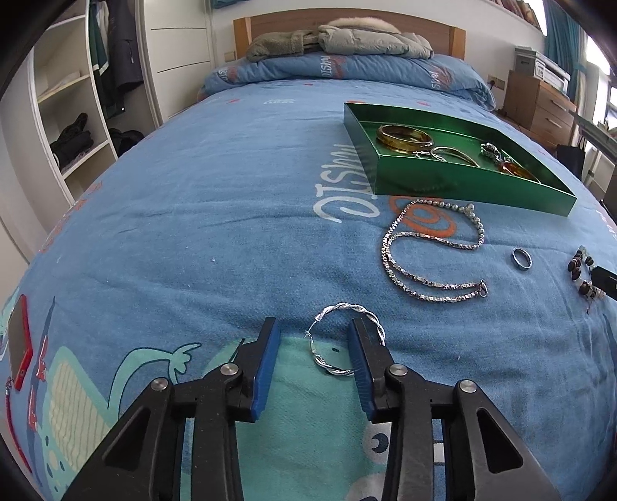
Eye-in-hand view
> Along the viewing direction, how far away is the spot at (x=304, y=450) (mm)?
About 79 millimeters
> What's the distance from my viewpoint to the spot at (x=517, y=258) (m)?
About 0.134 meters
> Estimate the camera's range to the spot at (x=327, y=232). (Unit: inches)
About 6.1 inches
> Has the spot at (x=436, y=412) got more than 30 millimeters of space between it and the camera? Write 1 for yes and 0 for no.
1
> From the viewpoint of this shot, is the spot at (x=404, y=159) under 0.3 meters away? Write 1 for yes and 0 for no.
1
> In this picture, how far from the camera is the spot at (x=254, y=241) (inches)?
About 6.1 inches
